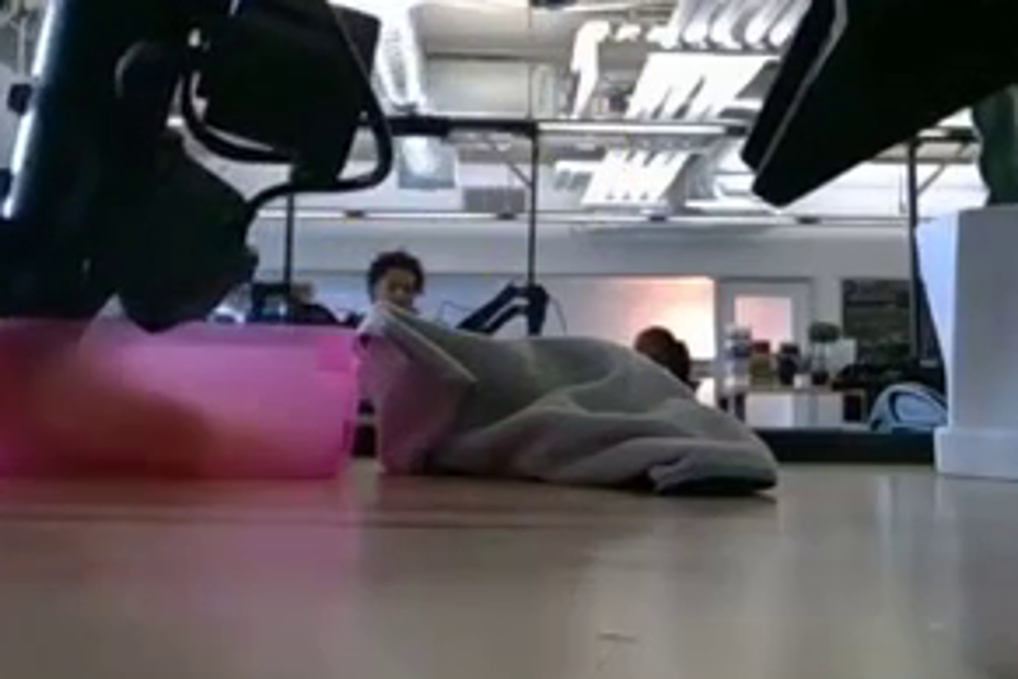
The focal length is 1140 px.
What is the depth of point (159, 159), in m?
0.491
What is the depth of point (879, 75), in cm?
30.9
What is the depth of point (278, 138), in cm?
47.5
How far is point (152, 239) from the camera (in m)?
0.465
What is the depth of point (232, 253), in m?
0.492
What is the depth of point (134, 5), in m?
0.440
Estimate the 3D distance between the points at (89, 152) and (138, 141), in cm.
2.0
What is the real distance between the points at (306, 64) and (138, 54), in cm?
6.5
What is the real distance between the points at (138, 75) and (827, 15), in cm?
26.4
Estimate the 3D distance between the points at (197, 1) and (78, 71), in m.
0.055
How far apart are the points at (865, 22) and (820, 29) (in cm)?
6.1
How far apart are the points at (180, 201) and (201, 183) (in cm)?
7.8
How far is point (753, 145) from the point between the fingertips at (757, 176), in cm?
1.8
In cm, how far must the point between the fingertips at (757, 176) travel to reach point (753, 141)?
1.9
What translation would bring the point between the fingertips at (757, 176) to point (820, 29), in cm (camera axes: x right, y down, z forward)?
2.0, -4.6, 0.2
